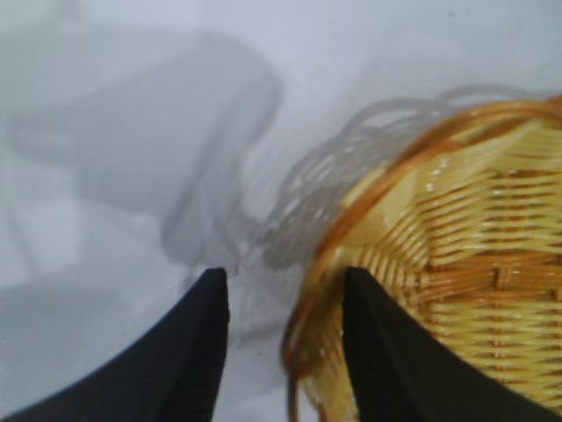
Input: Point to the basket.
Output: column 474, row 263
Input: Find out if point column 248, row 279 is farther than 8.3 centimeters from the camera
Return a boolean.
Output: True
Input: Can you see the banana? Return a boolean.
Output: False
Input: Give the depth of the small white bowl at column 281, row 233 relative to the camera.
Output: I can't find the small white bowl in this picture.
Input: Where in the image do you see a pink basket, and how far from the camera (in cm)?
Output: The camera can't see the pink basket from here.
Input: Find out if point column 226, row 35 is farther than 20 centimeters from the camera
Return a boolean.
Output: False
